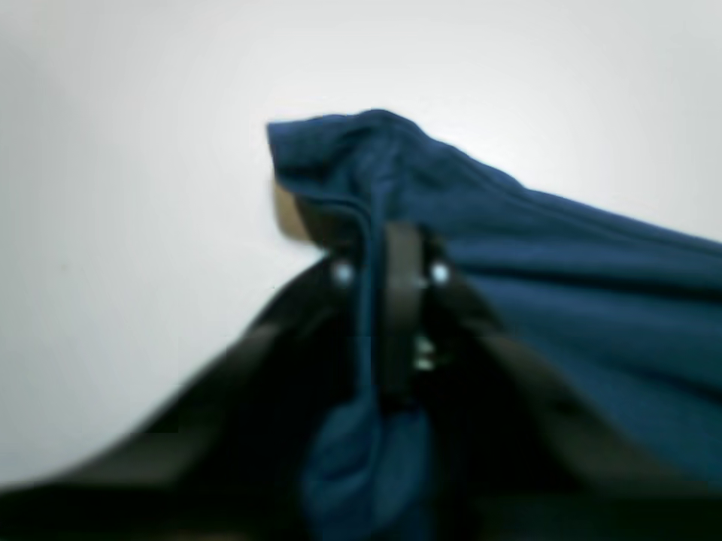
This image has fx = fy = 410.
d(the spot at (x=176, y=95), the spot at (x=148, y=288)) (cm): 6.8
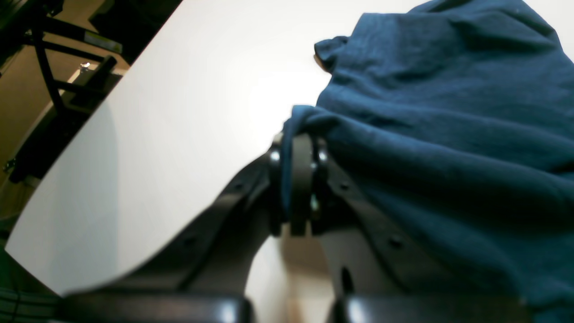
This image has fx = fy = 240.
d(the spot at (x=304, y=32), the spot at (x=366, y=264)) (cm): 31.7
